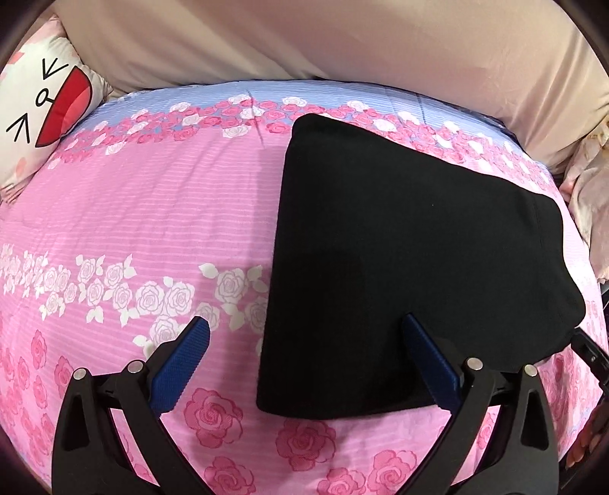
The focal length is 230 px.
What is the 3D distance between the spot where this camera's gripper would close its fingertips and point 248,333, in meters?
0.039

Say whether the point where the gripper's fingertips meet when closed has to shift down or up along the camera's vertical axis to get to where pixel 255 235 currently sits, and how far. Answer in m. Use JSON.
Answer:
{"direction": "up", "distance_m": 0.044}

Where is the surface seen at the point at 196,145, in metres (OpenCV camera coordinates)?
(-0.125, -0.119, 0.236)

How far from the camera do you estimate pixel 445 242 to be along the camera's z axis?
0.139m

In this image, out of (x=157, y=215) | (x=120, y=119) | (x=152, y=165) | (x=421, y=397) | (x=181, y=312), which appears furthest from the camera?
(x=120, y=119)

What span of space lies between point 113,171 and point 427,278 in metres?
0.342

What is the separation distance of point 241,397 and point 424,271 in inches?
5.23

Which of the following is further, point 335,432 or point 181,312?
point 181,312

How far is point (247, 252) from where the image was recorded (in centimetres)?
16.7

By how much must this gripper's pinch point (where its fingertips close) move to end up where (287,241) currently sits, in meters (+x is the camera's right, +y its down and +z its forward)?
(-0.009, -0.038, 0.011)

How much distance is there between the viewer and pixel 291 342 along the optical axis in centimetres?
11.0

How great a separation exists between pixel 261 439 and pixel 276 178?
20.7 centimetres

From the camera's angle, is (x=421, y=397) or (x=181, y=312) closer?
(x=421, y=397)

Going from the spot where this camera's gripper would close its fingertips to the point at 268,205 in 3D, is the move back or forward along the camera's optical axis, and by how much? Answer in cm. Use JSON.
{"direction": "forward", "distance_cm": 6.2}

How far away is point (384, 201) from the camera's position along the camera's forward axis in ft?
0.488

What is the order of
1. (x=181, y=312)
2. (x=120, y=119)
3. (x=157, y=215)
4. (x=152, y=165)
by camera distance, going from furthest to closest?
(x=120, y=119) → (x=152, y=165) → (x=157, y=215) → (x=181, y=312)

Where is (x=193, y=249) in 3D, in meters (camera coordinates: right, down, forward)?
(-0.083, 0.001, 0.164)

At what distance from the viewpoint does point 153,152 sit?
22.8 cm

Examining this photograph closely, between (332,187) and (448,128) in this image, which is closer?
(332,187)

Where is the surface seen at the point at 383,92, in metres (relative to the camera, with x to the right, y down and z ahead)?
(0.150, -0.291, 0.351)

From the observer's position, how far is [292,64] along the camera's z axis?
315 millimetres

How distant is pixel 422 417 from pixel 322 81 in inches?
19.30

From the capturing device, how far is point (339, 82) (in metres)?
0.355

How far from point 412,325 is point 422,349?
16mm

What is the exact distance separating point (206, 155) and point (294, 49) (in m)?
0.246

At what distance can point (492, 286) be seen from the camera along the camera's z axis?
0.403ft

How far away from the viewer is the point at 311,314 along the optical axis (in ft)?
0.375
